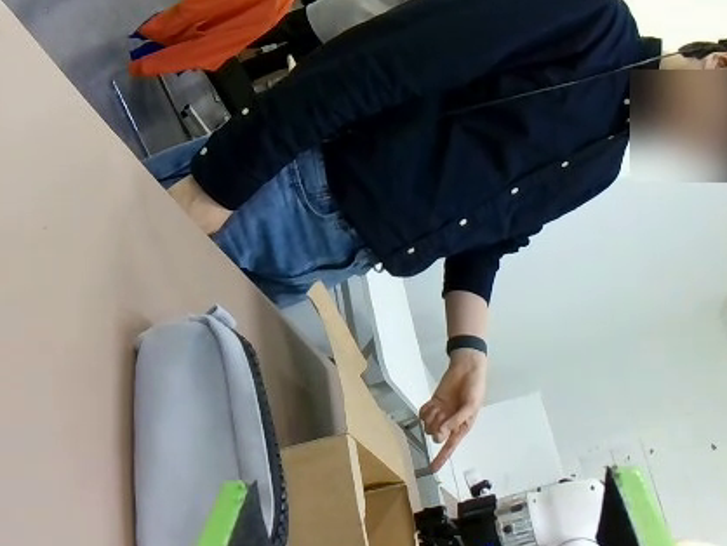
1. Tell me the distance from the viewpoint to the spot at pixel (517, 343). I need it in centimetres. Answer in JSON.
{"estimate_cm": 331.3}
2. Tell me the distance from the viewpoint to the spot at pixel (689, 524). I need it in centimetres. Answer in JSON.
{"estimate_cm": 292.8}
3. Tell me the distance from the viewpoint to the spot at pixel (298, 352). I need it in centimetres. Answer in JSON.
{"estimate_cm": 81.3}
4. Tell me the distance from the viewpoint to the spot at pixel (613, 68). I need it in centimetres. Answer in JSON.
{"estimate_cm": 73.8}
5. Tell me the distance from the viewpoint to the spot at pixel (564, 0). I need it in centimetres. Answer in JSON.
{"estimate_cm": 69.2}
6. Tell me the distance from the viewpoint to the spot at pixel (522, 46). I need it in centimetres. Answer in JSON.
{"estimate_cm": 70.9}
